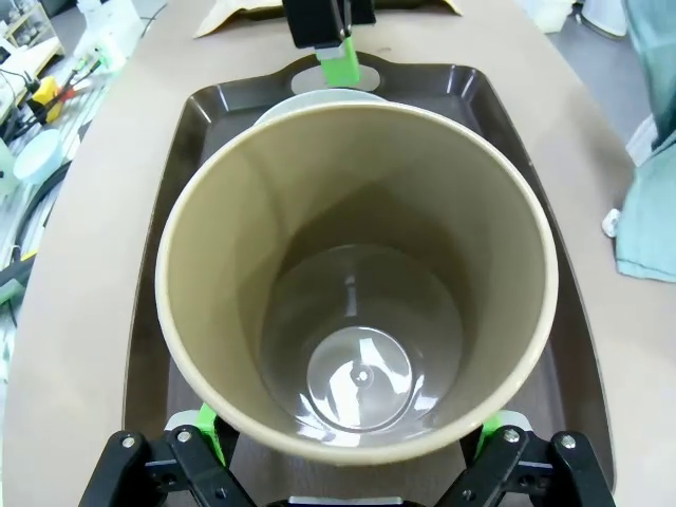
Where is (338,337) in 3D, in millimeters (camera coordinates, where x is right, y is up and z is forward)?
(-2, -34, 169)

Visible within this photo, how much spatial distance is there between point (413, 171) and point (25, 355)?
336 mm

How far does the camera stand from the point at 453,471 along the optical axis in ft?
0.625

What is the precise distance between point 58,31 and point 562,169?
4.756 m

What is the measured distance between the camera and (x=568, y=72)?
1.186 ft

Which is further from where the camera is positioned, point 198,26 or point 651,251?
point 198,26

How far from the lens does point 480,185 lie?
9.7 cm

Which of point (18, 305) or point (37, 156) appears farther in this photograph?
point (37, 156)

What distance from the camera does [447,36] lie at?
1.296 ft

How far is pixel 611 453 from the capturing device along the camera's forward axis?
0.164 m

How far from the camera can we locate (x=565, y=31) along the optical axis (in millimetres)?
2049

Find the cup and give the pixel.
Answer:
(359, 316)

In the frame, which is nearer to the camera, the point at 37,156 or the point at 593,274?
the point at 593,274

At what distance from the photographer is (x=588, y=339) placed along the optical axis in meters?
0.198

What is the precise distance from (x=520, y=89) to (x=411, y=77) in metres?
0.120

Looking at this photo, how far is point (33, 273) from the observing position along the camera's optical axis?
27.8 cm

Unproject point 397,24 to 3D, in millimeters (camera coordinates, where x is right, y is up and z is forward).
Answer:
(68, 296, 412)

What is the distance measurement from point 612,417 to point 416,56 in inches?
15.24
